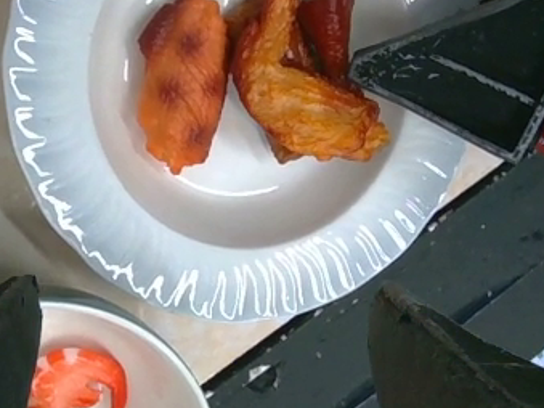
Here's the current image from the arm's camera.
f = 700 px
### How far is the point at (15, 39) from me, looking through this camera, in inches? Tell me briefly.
Maybe 9.6 inches.

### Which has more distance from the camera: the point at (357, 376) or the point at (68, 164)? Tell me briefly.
The point at (357, 376) is deeper.

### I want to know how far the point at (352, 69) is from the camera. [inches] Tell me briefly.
Maybe 11.9 inches.

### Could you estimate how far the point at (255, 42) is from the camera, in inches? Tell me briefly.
Estimated at 11.1 inches.

